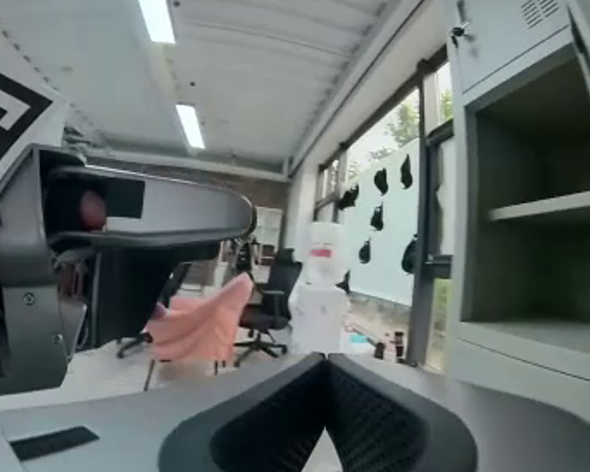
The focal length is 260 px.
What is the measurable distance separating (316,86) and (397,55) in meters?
1.20

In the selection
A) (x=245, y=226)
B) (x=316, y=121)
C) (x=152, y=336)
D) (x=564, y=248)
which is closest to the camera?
(x=245, y=226)

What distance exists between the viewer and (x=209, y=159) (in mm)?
4645

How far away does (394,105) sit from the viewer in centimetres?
213.9

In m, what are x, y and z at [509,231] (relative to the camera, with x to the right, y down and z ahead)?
(0.423, -0.006, 0.415)

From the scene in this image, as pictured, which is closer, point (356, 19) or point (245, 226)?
point (245, 226)

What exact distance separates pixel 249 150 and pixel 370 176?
2804 millimetres

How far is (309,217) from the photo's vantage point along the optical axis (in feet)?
13.44

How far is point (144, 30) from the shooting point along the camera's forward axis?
174.3cm

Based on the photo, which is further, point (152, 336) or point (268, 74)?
point (268, 74)

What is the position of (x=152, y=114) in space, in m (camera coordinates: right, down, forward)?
(-2.155, -1.775, 3.498)

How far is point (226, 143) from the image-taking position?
4.47 meters

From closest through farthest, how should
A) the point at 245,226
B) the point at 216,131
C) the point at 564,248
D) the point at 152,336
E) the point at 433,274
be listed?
the point at 245,226 < the point at 564,248 < the point at 433,274 < the point at 152,336 < the point at 216,131

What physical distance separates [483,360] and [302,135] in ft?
13.08

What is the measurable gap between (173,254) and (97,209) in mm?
82

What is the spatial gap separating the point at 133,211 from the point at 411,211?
6.266 feet

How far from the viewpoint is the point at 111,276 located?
15.3cm

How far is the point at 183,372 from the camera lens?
194.5cm

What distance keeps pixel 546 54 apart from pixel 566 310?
1.798 feet

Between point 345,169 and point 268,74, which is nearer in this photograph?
point 268,74

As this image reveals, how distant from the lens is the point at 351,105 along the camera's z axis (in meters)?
2.44

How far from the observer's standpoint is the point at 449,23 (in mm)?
458

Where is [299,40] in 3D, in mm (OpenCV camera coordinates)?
(-5, -1750, 2007)
